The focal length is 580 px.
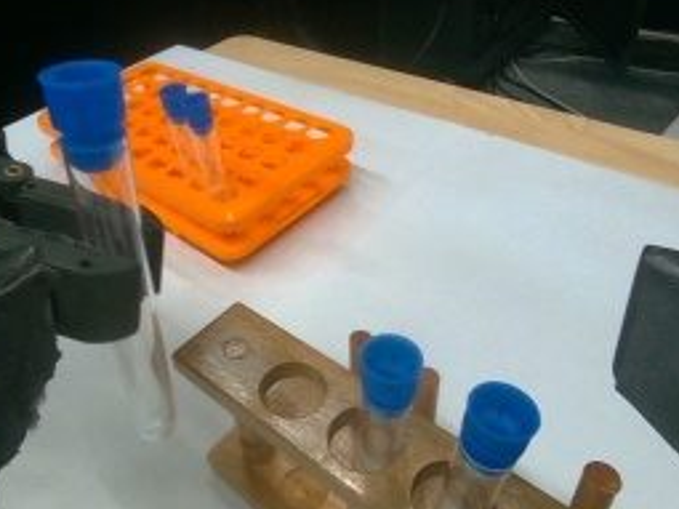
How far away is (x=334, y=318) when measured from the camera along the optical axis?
13.16 inches

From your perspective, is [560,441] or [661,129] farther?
[661,129]

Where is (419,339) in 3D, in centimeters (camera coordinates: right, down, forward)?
(4.2, 4.5, 32.0)

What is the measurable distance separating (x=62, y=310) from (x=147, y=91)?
387mm

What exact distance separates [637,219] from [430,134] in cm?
16.4

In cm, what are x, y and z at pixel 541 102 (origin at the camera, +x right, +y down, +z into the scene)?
(59.4, -45.3, 177.7)

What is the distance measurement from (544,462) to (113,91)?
9.46 inches

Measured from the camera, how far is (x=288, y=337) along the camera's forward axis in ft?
0.70

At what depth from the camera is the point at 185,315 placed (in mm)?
340

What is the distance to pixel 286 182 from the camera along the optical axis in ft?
1.18

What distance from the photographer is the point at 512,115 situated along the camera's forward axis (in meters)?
0.53

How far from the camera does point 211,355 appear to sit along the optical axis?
0.681 feet

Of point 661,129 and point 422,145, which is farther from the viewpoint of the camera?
point 661,129

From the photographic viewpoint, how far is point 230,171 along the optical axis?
0.37 metres

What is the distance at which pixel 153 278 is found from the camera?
0.15 metres

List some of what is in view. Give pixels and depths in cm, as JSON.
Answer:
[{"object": "tube", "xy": [113, 211], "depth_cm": 12.1}, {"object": "wooden rack", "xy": [225, 350], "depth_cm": 20.9}]

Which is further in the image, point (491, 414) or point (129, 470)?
point (129, 470)

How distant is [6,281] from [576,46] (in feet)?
7.43
